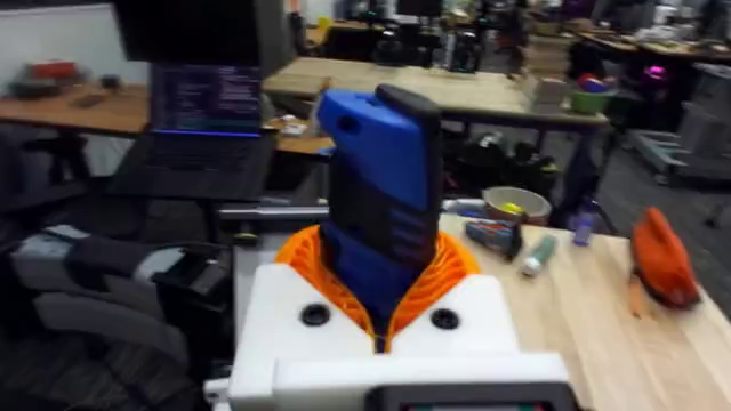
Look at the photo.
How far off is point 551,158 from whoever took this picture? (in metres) 2.63 m
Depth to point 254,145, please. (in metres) 1.14 m
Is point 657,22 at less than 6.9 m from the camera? yes
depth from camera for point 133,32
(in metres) 1.81 m
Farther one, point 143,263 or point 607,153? point 607,153
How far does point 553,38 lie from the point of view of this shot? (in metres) 2.39 m
